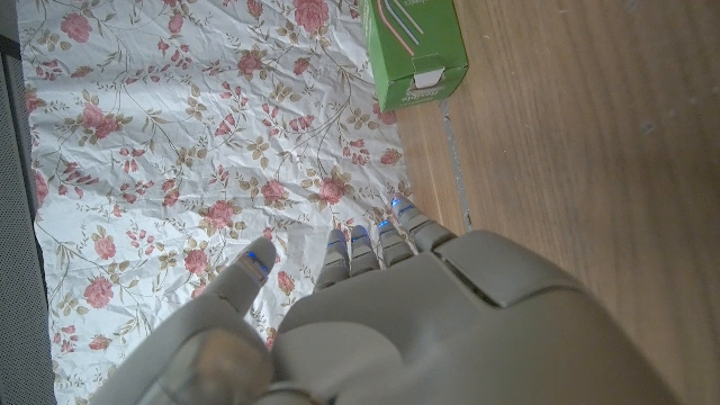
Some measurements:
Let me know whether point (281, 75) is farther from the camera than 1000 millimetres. no
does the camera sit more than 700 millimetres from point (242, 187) no
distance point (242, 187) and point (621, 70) 553 millimetres
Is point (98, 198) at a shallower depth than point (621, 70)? no
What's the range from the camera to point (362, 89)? 559 millimetres
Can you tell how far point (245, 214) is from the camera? 521 millimetres
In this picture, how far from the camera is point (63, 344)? 530 millimetres
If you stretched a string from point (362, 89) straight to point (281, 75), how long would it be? 182 millimetres
